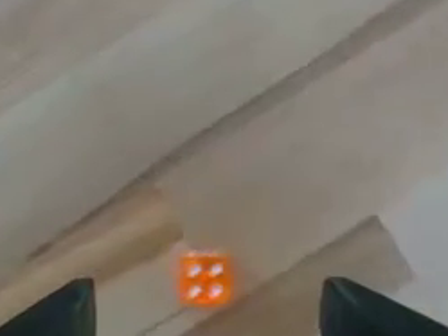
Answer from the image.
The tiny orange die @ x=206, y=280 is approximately 16 millimetres in width.
